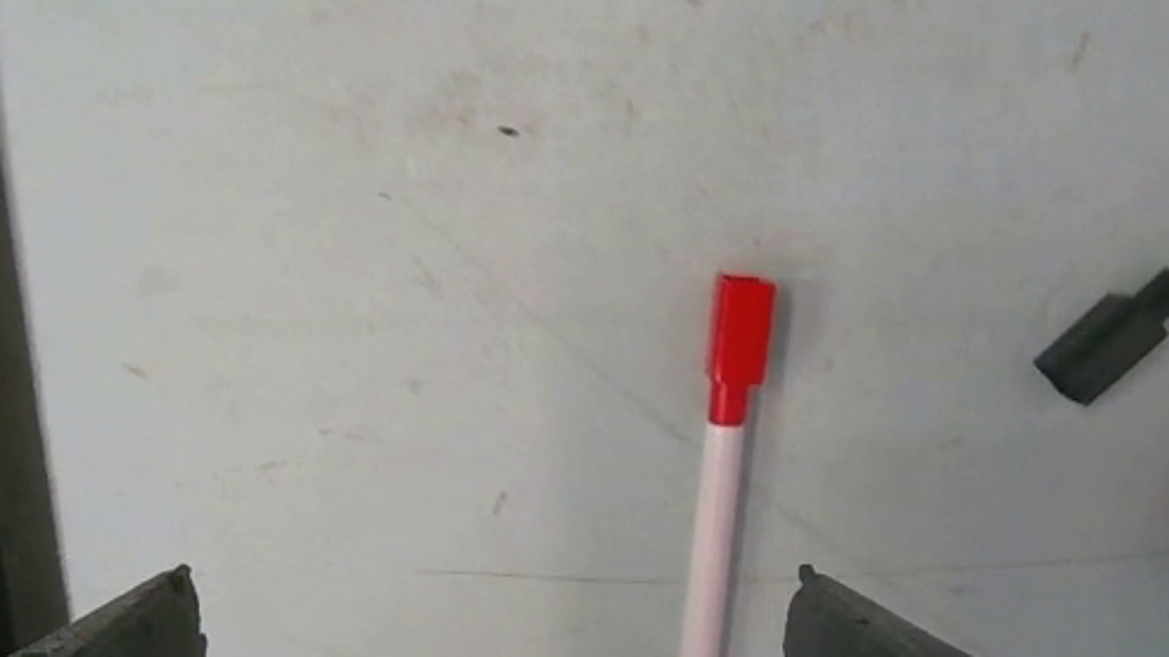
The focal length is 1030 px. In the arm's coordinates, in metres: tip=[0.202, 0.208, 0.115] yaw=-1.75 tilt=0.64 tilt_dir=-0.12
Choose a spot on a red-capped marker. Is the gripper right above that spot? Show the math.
Red-capped marker: pixel (740, 314)
Spot straight below the gripper: (511, 435)
Error right in the picture: about 0.051 m
Error up in the picture: about 0.032 m
Picture right, in the arm's axes = (cos(yaw), sin(yaw)) = (cos(-1.75), sin(-1.75)) = (-0.178, -0.984)
Picture up, in the arm's axes = (-sin(yaw), cos(yaw)) = (0.984, -0.178)
Move = error right * picture right + error up * picture up = 0.051 * (-0.178, -0.984) + 0.032 * (0.984, -0.178) = (0.022, -0.056) m
Target = tip + move = (0.202, 0.208) + (0.022, -0.056) = (0.224, 0.152) m
Length of the move = sqrt(0.022^2 + (-0.056)^2) = 0.060 m
Lined up (within 0.02 m)? 0.060 >= 0.02, so no
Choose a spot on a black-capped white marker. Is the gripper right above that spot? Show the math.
Black-capped white marker: pixel (1110, 337)
Spot straight below the gripper: (511, 435)
Error right in the picture: about 0.134 m
Error up in the picture: about 0.027 m
Picture right, in the arm's axes = (cos(yaw), sin(yaw)) = (cos(-1.75), sin(-1.75)) = (-0.178, -0.984)
Picture up, in the arm's axes = (-sin(yaw), cos(yaw)) = (0.984, -0.178)
Move = error right * picture right + error up * picture up = 0.134 * (-0.178, -0.984) + 0.027 * (0.984, -0.178) = (0.003, -0.137) m
Target = tip + move = (0.202, 0.208) + (0.003, -0.137) = (0.205, 0.071) m
Length of the move = sqrt(0.003^2 + (-0.137)^2) = 0.137 m
Lined up (within 0.02 m)? 0.137 >= 0.02, so no
